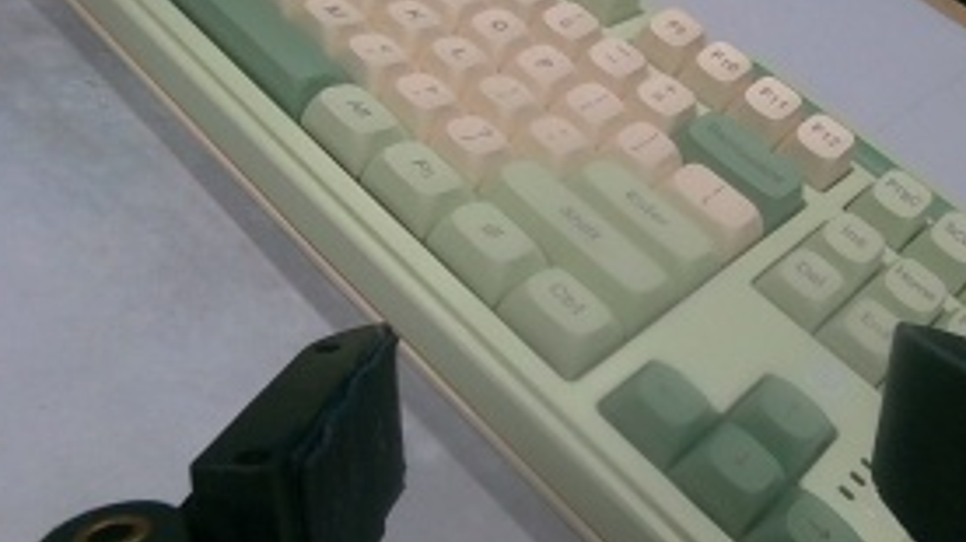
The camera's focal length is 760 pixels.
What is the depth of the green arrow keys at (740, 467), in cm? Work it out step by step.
Physical size ≈ 1.7 cm
Edges: (703, 505), (762, 446)
Size in the image = √((762 − 703)² + (505 − 446)²) = 83 px
Distance from the camera = focal length × physical size ÷ size in the image = 760 × 1.7 ÷ 83 = 15.6 cm
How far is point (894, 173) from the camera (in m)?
0.210
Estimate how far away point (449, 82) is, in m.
0.198
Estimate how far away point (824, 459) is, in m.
0.160
